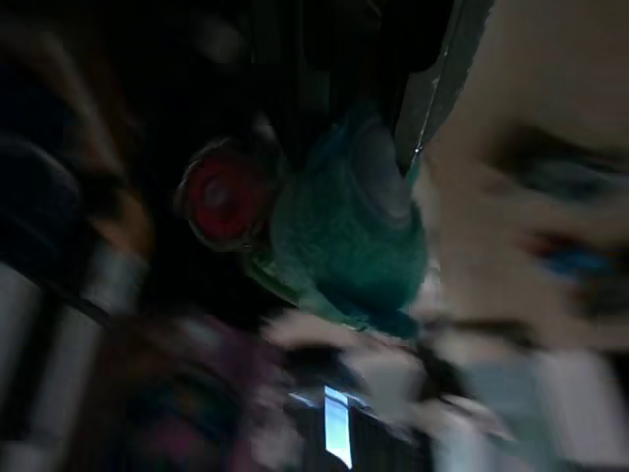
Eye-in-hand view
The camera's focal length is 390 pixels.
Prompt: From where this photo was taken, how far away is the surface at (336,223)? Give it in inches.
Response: Around 2.8 in.

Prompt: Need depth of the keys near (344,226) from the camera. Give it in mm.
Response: It's about 72 mm away.

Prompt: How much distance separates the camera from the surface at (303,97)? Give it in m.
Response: Around 0.070 m.

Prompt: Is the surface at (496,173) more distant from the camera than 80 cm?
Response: No

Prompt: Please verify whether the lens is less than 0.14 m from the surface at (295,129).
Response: Yes

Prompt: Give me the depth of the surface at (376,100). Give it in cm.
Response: The depth is 7.1 cm.

